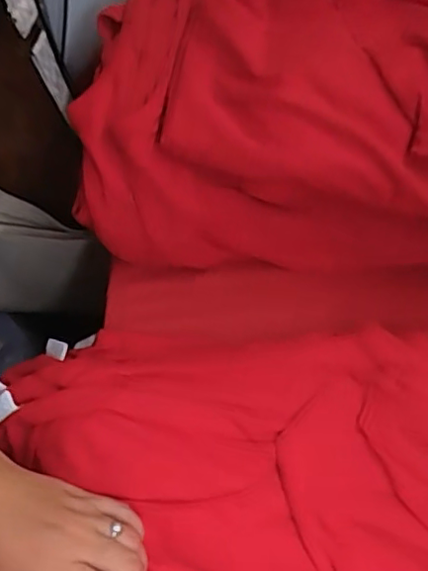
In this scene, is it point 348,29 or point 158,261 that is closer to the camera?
point 348,29

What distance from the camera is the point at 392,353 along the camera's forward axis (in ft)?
1.618

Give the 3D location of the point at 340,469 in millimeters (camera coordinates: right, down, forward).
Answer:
(104, 153, 476)

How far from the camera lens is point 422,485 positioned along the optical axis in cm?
46.3

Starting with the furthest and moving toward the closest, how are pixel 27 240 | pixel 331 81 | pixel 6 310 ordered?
1. pixel 6 310
2. pixel 27 240
3. pixel 331 81

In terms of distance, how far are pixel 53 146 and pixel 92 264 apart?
6.77 inches

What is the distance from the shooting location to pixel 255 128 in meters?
0.523

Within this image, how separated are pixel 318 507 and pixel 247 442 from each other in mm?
77

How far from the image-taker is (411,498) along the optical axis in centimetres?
46.1

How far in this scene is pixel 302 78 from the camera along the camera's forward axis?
0.531 metres

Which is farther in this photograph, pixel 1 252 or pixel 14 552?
pixel 1 252

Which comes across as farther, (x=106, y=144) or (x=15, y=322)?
(x=15, y=322)

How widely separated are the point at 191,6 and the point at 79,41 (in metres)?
0.341

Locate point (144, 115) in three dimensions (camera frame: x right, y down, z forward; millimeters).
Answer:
(-61, -146, 545)

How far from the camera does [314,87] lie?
52.5 centimetres

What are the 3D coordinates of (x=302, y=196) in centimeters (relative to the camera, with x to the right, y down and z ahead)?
(7.8, -7.5, 53.6)

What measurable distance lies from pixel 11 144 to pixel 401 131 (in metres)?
0.583

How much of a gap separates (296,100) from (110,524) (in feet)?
1.215

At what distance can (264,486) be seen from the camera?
1.549ft

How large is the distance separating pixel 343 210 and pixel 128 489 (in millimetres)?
306

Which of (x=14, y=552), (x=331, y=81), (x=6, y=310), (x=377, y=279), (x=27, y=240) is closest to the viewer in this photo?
(x=14, y=552)

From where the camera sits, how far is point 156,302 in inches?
24.43

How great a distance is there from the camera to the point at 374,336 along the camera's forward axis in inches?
19.67
